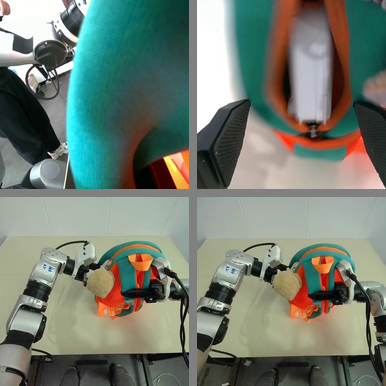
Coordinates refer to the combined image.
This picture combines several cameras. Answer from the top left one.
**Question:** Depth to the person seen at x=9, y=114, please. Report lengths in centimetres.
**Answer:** It's roughly 82.4 centimetres from the lens.

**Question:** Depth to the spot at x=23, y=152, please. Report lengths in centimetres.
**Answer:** It's roughly 89.9 centimetres from the lens.

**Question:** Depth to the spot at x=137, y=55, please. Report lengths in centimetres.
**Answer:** It's roughly 4.9 centimetres from the lens.

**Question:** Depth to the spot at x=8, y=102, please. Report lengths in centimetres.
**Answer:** It's roughly 81.3 centimetres from the lens.

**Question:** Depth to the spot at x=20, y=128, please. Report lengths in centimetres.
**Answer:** It's roughly 86.1 centimetres from the lens.

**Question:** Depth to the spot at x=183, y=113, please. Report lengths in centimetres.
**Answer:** It's roughly 5.9 centimetres from the lens.

